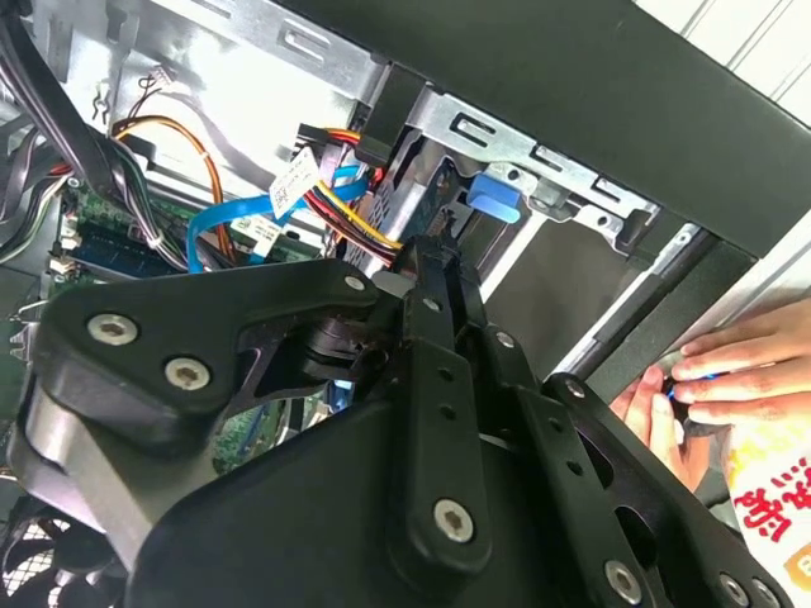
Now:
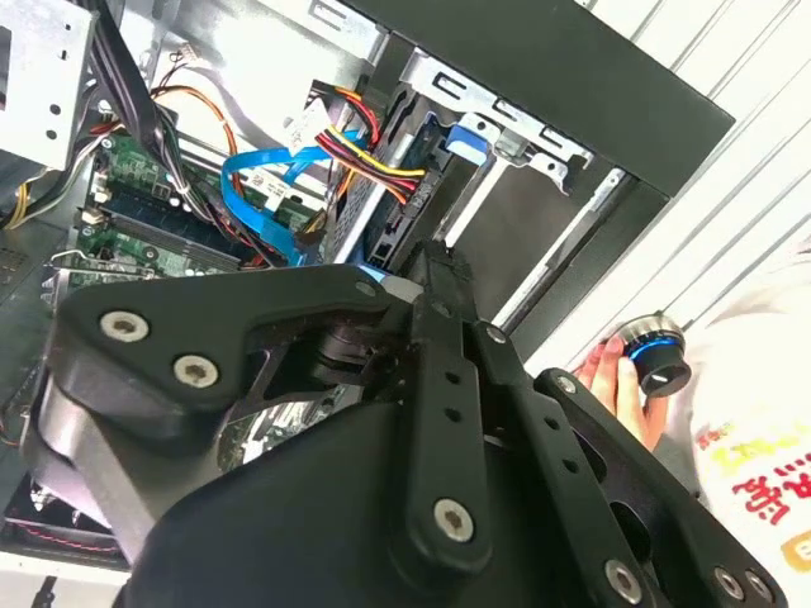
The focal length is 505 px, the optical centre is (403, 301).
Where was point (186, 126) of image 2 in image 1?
[165, 158]
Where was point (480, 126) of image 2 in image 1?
[512, 174]
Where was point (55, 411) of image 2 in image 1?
on the gripper
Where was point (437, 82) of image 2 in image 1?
[456, 126]
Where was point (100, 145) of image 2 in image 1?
[66, 184]
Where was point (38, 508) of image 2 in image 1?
[9, 593]
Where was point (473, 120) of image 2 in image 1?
[502, 169]
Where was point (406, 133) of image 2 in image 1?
[415, 181]
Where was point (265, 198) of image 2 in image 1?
[253, 242]
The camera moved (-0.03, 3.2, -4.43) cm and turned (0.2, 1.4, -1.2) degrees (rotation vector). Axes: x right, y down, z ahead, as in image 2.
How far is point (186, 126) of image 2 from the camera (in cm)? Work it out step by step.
Match in image 1: (165, 158)
Lens distortion: small
Without the rotation = (165, 158) rotated by (-0.2, -1.4, 1.2) degrees = (153, 153)
Disparity in x = 153 - 186 = -33 px
Pixels from centre = 153 - 403 = -250 px
Depth = (focal length * move right - pixels from centre * move ahead) / disparity = (505 * (-0.03) - (-250) * (-4.43)) / (-33) = (-15.15 - 1107.5) / (-33) = -1122.65 / (-33) = 34.0 cm
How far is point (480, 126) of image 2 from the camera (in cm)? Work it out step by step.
Match in image 1: (512, 174)
Lens distortion: small
Without the rotation = (512, 174) rotated by (-0.2, -1.4, 1.2) degrees = (502, 179)
Disparity in y = 179 - 126 = 53 px
Pixels from centre = 179 - 301 = -122 px
Depth = (focal length * move down - pixels from centre * move ahead) / disparity = (505 * 3.2 - (-122) * (-4.43)) / 53 = (1616 - 540.46) / 53 = 1075.54 / 53 = 20.3 cm
